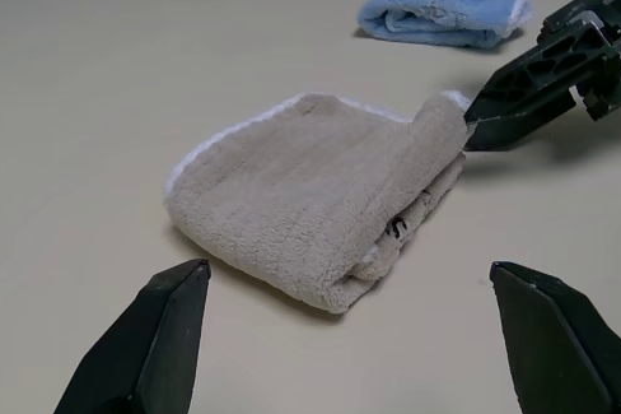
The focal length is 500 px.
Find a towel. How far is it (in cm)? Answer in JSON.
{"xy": [309, 195], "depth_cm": 26.8}
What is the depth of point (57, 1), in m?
0.75
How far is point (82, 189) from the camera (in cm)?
35.0
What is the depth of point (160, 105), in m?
0.45
